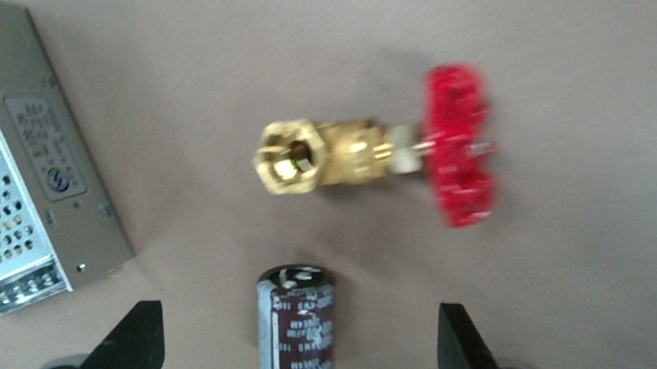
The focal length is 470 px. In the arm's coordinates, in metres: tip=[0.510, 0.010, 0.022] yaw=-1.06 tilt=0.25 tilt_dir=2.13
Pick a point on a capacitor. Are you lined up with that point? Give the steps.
Capacitor: pixel (297, 353)
Going straight down, the gripper lands at: (309, 314)
Error right in the picture ≈ -0.004 m
Error up in the picture ≈ -0.015 m
Picture right, in the arm's axes = (cos(yaw), sin(yaw)) = (cos(-1.06), sin(-1.06)) = (0.489, -0.872)
Picture up, in the arm's axes = (-sin(yaw), cos(yaw)) = (0.872, 0.489)
Move = error right · picture right + error up · picture up = -0.004 · (0.489, -0.872) + (-0.015) · (0.872, 0.489) = (-0.015, -0.004) m
Target = tip + move = (0.510, 0.010) + (-0.015, -0.004) = (0.495, 0.006) m
Distance to move = √((-0.015)² + (-0.004)²) = 0.016 m
Lined up (within 0.02 m)? 0.016 < 0.02, so yes
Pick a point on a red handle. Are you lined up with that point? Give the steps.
Red handle: pixel (456, 147)
Going straight down, the gripper lands at: (309, 314)
Error right in the picture ≈ 0.053 m
Error up in the picture ≈ 0.066 m
Picture right, in the arm's axes = (cos(yaw), sin(yaw)) = (cos(-1.06), sin(-1.06)) = (0.489, -0.872)
Picture up, in the arm's axes = (-sin(yaw), cos(yaw)) = (0.872, 0.489)
Move = error right · picture right + error up · picture up = 0.053 · (0.489, -0.872) + 0.066 · (0.872, 0.489) = (0.083, -0.014) m
Target = tip + move = (0.510, 0.010) + (0.083, -0.014) = (0.593, -0.004) m
Distance to move = √(0.083² + (-0.014)²) = 0.084 m
Lined up (within 0.02 m)? 0.084 ≥ 0.02, so no
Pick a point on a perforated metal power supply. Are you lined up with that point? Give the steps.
Perforated metal power supply: pixel (7, 183)
Going straight down, the gripper lands at: (309, 314)
Error right in the picture ≈ -0.119 m
Error up in the picture ≈ 0.050 m
Picture right, in the arm's axes = (cos(yaw), sin(yaw)) = (cos(-1.06), sin(-1.06)) = (0.489, -0.872)
Picture up, in the arm's axes = (-sin(yaw), cos(yaw)) = (0.872, 0.489)
Move = error right · picture right + error up · picture up = -0.119 · (0.489, -0.872) + 0.050 · (0.872, 0.489) = (-0.015, 0.128) m
Target = tip + move = (0.510, 0.010) + (-0.015, 0.128) = (0.495, 0.138) m
Distance to move = √((-0.015)² + 0.128²) = 0.129 m
Lined up (within 0.02 m)? 0.129 ≥ 0.02, so no
